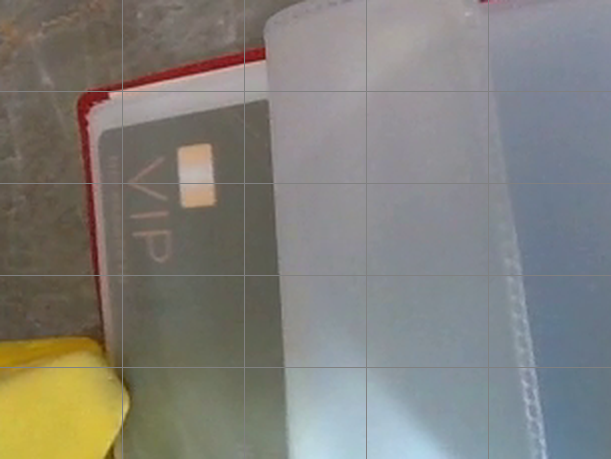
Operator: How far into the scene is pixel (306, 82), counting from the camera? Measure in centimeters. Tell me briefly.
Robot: Approximately 9.7 centimeters.
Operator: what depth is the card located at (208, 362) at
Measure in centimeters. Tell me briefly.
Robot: The camera is 14.1 centimeters from the card located at (208, 362).
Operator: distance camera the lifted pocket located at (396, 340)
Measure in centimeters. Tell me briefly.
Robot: The lifted pocket located at (396, 340) sits about 9.3 centimeters away.
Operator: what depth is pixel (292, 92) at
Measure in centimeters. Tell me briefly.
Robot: Pixel (292, 92) sits about 9.9 centimeters away.
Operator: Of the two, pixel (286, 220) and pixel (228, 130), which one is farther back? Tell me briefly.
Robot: Pixel (228, 130).
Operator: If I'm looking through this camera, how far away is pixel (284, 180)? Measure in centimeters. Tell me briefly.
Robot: About 10.1 centimeters from the camera.
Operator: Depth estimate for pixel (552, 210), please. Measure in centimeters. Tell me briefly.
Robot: I'd say 9.3 centimeters.
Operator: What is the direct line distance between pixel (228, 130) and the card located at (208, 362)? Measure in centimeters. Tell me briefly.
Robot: ~4.1 centimeters
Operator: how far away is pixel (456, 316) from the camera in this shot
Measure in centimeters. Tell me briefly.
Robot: Maybe 9.0 centimeters.
